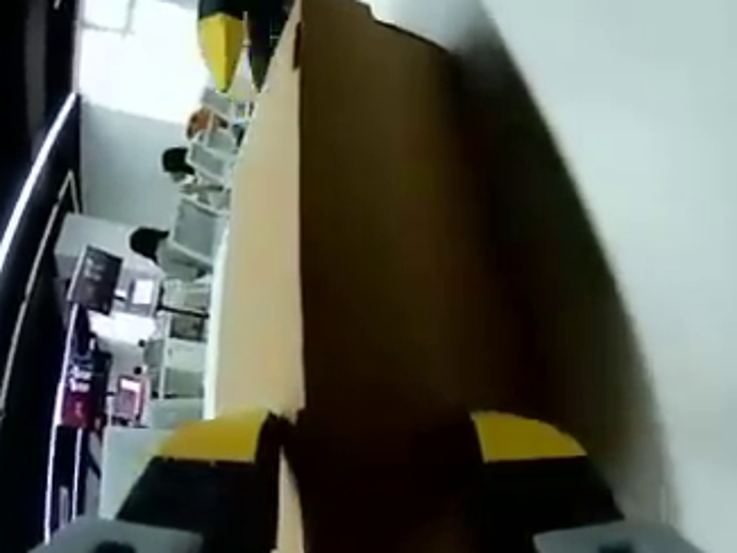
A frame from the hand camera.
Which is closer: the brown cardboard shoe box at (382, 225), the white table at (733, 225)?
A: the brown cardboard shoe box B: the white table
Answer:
B
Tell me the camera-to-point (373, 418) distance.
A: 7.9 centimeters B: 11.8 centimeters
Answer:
B
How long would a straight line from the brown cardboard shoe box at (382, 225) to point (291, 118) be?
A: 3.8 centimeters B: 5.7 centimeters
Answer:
B
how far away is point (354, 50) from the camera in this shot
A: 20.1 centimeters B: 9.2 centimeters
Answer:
A
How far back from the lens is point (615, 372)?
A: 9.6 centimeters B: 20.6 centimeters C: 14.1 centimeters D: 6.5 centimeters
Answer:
C
